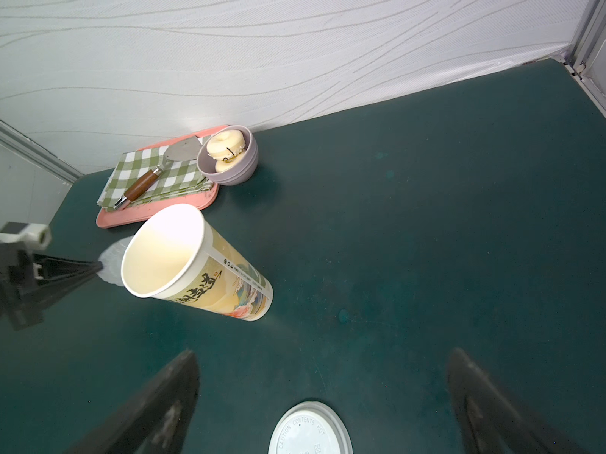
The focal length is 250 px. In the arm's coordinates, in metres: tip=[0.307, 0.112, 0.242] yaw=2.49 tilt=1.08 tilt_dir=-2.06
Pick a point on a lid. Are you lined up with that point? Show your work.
Lid: at (311, 431)
Where the gripper would land if lowered vertically: (376, 395)
Offset right in the picture ≈ -0.072 m
Offset up in the picture ≈ -0.030 m
Picture right, in the arm's axes = (cos(yaw), sin(yaw)) = (cos(2.49), sin(2.49)) = (-0.795, 0.606)
Picture up, in the arm's axes = (-sin(yaw), cos(yaw)) = (-0.606, -0.795)
Move = offset right * picture right + offset up * picture up = -0.072 * (-0.795, 0.606) + (-0.030) * (-0.606, -0.795) = (0.075, -0.020) m
New position = tip + move = (0.307, 0.112) + (0.075, -0.020) = (0.382, 0.092) m
Distance to move = sqrt(0.075^2 + (-0.020)^2) = 0.078 m
Lined up (within 0.02 m)? 0.078 >= 0.02, so no
